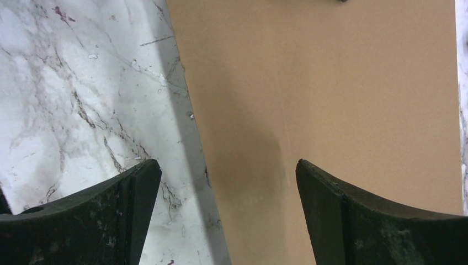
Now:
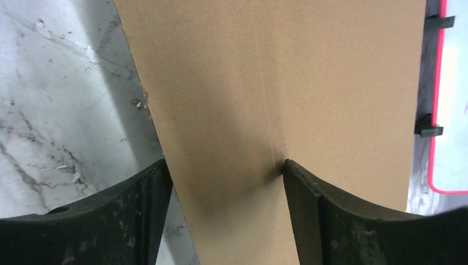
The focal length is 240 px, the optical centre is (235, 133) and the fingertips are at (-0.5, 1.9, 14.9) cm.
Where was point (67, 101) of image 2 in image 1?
[144, 111]
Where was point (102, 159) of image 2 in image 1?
[163, 155]
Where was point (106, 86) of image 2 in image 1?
[170, 102]
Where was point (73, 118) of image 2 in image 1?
[147, 124]
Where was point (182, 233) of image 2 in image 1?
[221, 226]
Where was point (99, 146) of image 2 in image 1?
[162, 145]
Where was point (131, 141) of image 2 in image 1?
[185, 143]
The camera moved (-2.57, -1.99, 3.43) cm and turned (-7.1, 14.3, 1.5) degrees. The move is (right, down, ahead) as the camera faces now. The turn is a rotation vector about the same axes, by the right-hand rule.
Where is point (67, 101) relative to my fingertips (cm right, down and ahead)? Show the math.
Same point in image 1: (144, 111)
Lens distortion: small
With the camera's turn undone = (144, 111) rotated by (7.1, -14.3, -1.5) degrees = (62, 79)
Disparity in y = 79 - 101 = -22 px
Pixels from centre = 79 - 133 = -54 px
Depth = (focal length × move down - pixels from centre × move ahead) / disparity = (240 × (-1.99) - (-54) × 3.43) / (-22) = (-477.6 - (-185.22)) / (-22) = -292.38 / (-22) = 13.3 cm
Right of the camera = (x - centre x) × depth / focal length = (67 - 235) × 13.3 / 240 = -9.3 cm
Down from the camera = (y - centre y) × depth / focal length = (101 - 133) × 13.3 / 240 = -1.8 cm
Offset = (right, down, depth) - fingertips = (-9.3, -1.8, 13.3) - (-0.5, 1.9, 14.9) = (-8.8, -3.7, -1.6) cm
Between the fingers? no
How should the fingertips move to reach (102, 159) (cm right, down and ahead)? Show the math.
Same point in image 1: (163, 155)
Lens distortion: small
With the camera's turn undone = (163, 155) rotated by (7.1, -14.3, -1.5) degrees = (92, 129)
Disparity in y = 129 - 159 = -30 px
Pixels from centre = 129 - 133 = -4 px
Depth = (focal length × move down - pixels from centre × move ahead) / disparity = (240 × (-1.99) - (-4) × 3.43) / (-30) = (-477.6 - (-13.72)) / (-30) = -463.88 / (-30) = 15.5 cm
Right of the camera = (x - centre x) × depth / focal length = (102 - 235) × 15.5 / 240 = -8.6 cm
Down from the camera = (y - centre y) × depth / focal length = (159 - 133) × 15.5 / 240 = 1.7 cm
Offset = (right, down, depth) - fingertips = (-8.6, 1.7, 15.5) - (-0.5, 1.9, 14.9) = (-8.1, -0.2, 0.6) cm
Between the fingers? no
